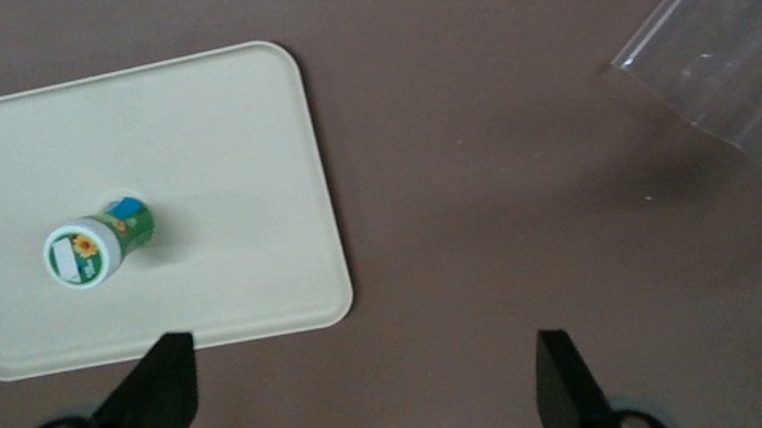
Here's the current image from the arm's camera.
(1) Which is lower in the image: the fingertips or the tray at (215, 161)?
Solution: the fingertips
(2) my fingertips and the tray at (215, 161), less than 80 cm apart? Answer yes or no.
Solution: yes
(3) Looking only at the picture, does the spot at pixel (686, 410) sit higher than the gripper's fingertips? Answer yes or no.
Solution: no
